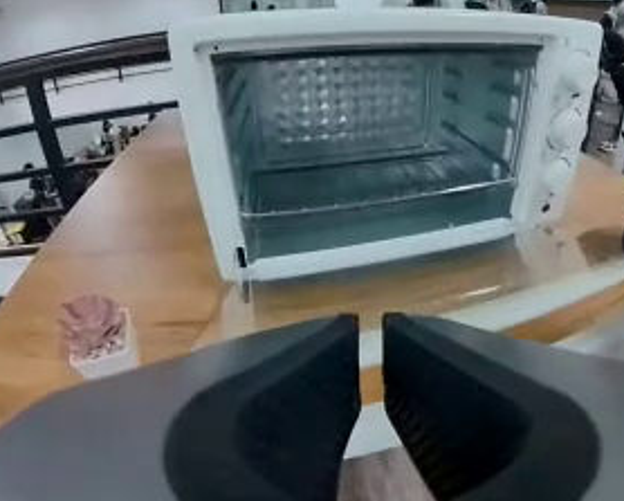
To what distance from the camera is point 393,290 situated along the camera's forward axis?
36.1cm

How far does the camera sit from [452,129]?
469 mm

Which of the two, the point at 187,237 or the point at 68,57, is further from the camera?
the point at 68,57

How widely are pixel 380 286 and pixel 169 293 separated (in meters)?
0.233

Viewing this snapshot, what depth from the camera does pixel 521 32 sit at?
0.738 ft

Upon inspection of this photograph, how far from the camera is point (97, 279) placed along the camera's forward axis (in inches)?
16.09

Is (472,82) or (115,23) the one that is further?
(115,23)

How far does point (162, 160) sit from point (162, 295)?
404 millimetres

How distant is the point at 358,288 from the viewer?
36.9 cm

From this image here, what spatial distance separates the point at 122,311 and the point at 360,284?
0.232m

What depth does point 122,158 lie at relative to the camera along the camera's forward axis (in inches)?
28.09

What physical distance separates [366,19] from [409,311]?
0.273 m

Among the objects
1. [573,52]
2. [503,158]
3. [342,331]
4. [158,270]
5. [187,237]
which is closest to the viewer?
[342,331]

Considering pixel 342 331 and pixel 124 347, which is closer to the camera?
pixel 342 331

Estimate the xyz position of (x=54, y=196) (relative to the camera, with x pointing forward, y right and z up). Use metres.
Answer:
(1.215, -1.024, 0.154)

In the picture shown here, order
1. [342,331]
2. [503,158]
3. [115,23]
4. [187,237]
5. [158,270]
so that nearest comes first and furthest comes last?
1. [342,331]
2. [503,158]
3. [158,270]
4. [187,237]
5. [115,23]

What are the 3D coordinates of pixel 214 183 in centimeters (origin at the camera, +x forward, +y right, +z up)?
(29.2, -8.6, 5.6)

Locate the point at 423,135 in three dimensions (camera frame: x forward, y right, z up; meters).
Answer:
(0.539, 0.191, 0.194)

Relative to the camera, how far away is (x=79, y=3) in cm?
391.1

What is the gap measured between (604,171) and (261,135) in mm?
642

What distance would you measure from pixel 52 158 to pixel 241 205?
1.216 m

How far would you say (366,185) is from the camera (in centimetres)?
49.0

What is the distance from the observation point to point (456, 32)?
0.740ft
